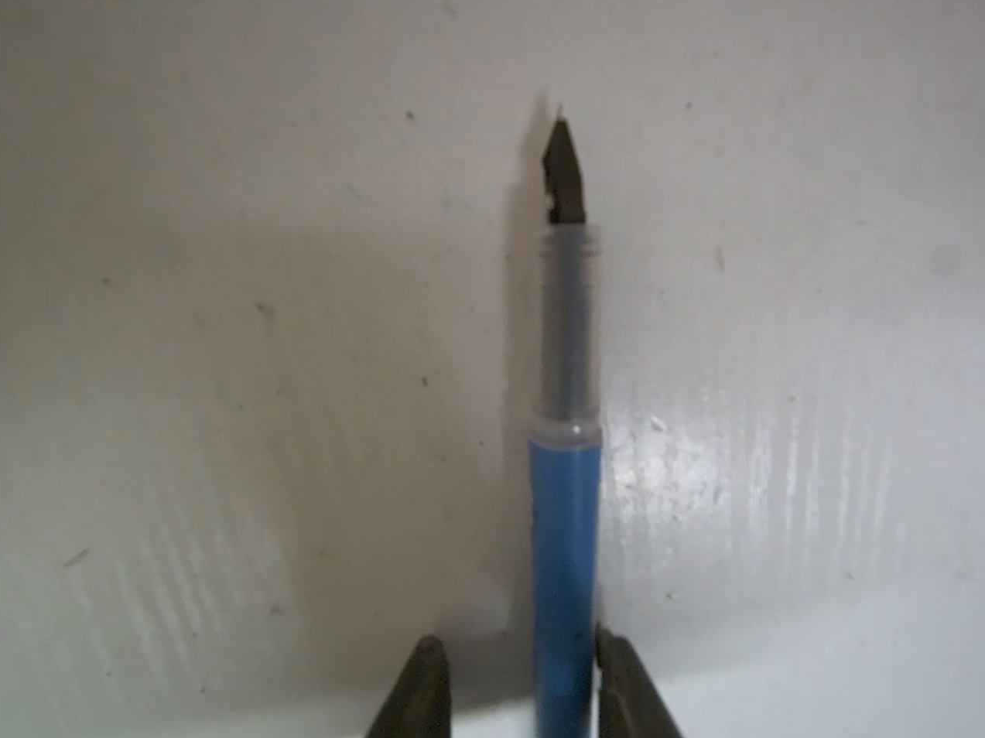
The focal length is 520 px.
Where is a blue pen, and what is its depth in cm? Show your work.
Location: (565, 430)
Edges: (531, 477), (599, 479)
Size in pixels = √((599 - 531)² + (479 - 477)²) = 68 px
Physical size ≈ 1.1 cm
Distance = focal length · physical size / size in pixels = 520 · 1.1 / 68 = 8.4 cm
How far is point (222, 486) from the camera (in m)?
0.08
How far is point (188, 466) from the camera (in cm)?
8.1
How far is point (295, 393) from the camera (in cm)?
8.1
